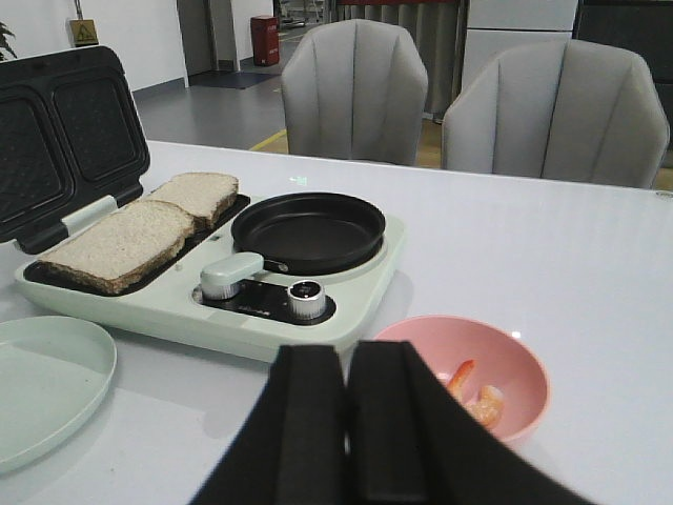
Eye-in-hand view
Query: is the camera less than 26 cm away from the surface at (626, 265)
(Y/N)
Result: N
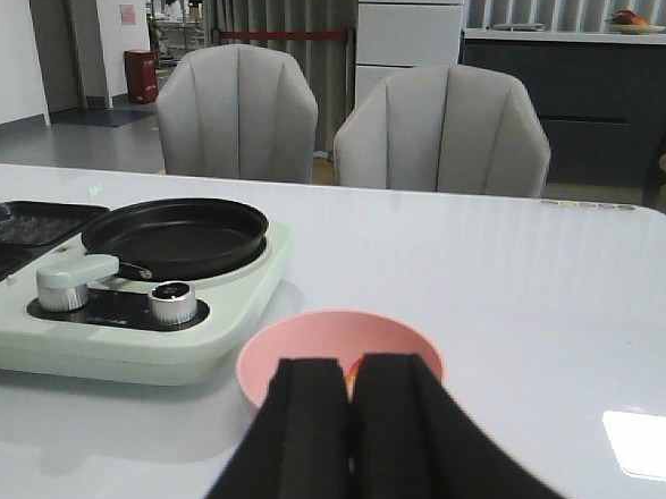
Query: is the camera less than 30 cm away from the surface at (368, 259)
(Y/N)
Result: N
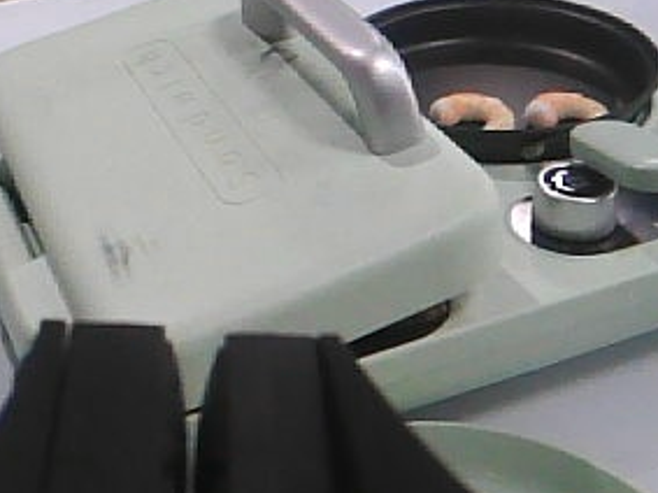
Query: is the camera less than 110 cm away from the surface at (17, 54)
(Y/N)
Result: Y
